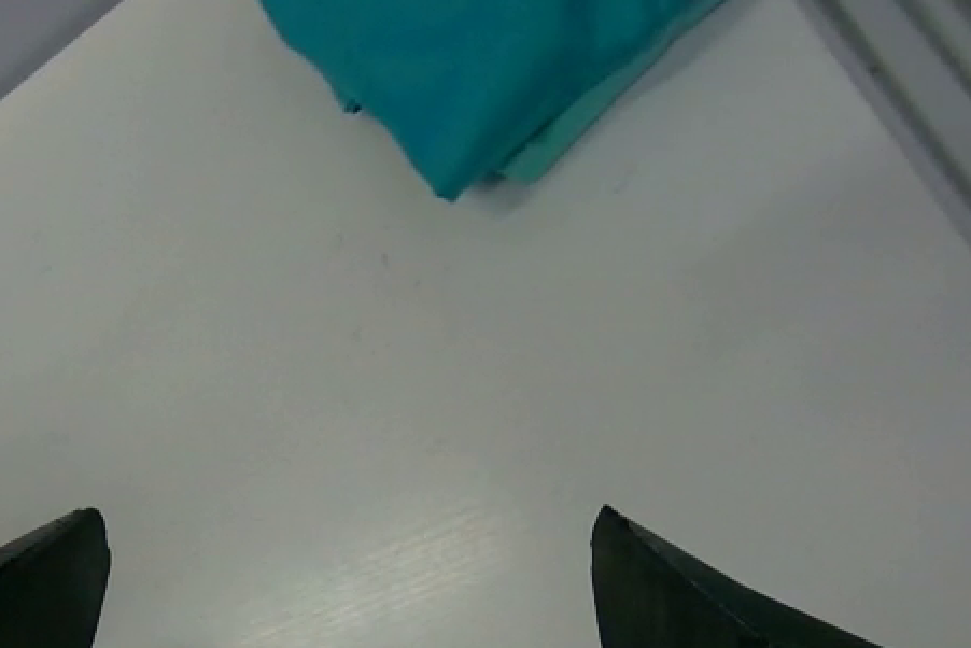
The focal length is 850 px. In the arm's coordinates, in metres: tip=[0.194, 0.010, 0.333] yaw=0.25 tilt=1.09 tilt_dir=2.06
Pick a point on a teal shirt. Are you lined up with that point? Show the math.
Teal shirt: at (507, 13)
Going straight down, the gripper lands at: (637, 555)
Error right in the picture ≈ -0.038 m
Error up in the picture ≈ 0.274 m
Picture right, in the arm's axes = (cos(yaw), sin(yaw)) = (cos(0.25), sin(0.25)) = (0.969, 0.247)
Picture up, in the arm's axes = (-sin(yaw), cos(yaw)) = (-0.247, 0.969)
Move = error right × picture right + error up × picture up = -0.038 × (0.969, 0.247) + 0.274 × (-0.247, 0.969) = (-0.105, 0.256) m
Target = tip + move = (0.194, 0.010) + (-0.105, 0.256) = (0.089, 0.266) m
Length of the move = √((-0.105)² + 0.256²) = 0.277 m
Lined up (within 0.02 m)? 0.277 ≥ 0.02, so no
